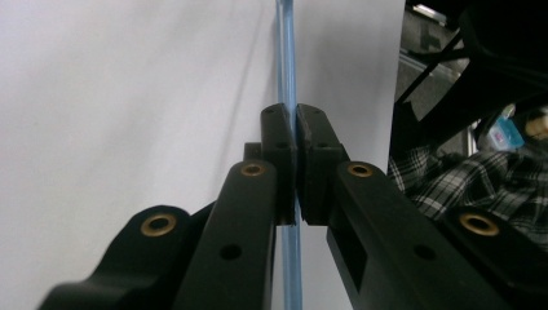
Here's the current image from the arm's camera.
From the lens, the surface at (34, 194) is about 19 cm away.
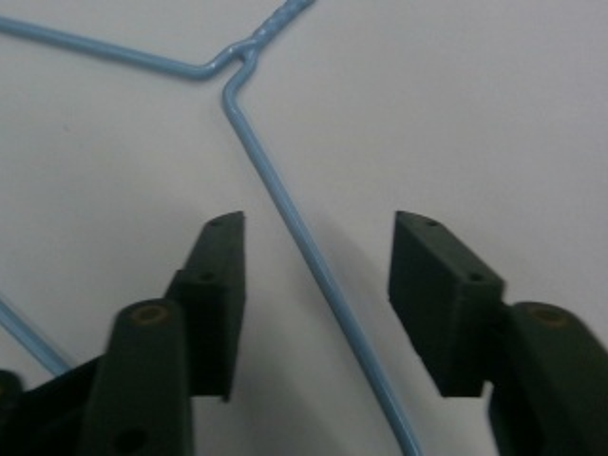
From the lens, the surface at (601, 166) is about 15 cm away.
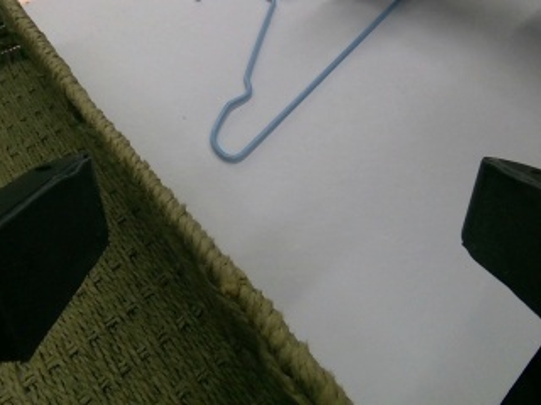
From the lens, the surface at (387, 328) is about 20 cm away.
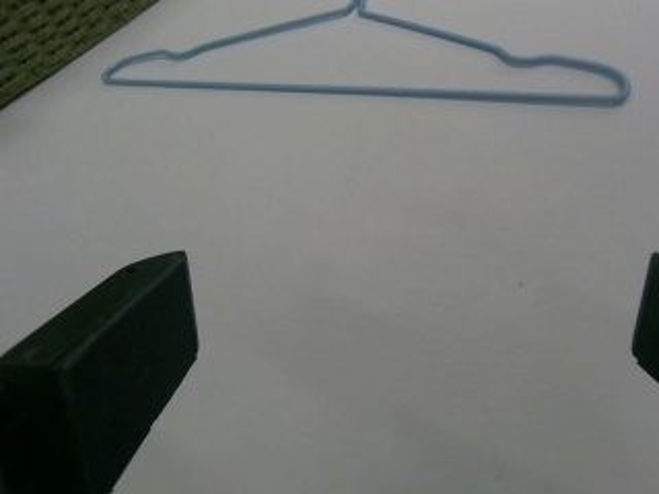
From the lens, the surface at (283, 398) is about 19 cm away.
